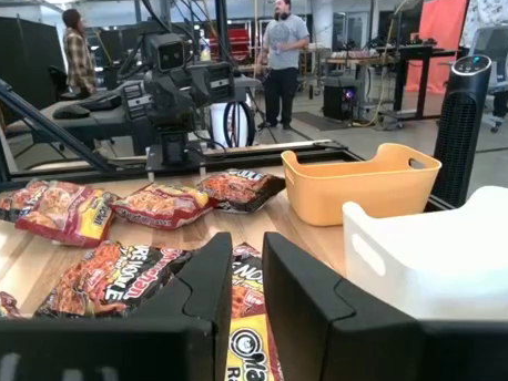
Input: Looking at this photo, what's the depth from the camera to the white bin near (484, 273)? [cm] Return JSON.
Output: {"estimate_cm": 27.0}
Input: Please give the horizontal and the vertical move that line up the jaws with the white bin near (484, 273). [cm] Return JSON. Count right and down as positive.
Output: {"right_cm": 19.3, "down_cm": 9.9}
